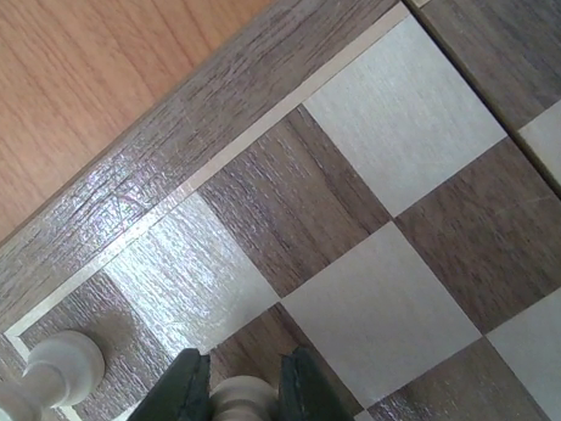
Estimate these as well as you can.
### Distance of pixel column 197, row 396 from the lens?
7.0 centimeters.

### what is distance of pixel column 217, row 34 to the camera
12.7 centimeters.

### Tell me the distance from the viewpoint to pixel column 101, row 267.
11.0 centimeters.

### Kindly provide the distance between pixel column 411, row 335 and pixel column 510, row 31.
6.4 centimeters.

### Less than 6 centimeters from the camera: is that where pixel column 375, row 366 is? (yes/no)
No.

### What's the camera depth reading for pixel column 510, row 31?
9.5 centimeters.

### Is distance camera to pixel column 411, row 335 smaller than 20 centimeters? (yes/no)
Yes.

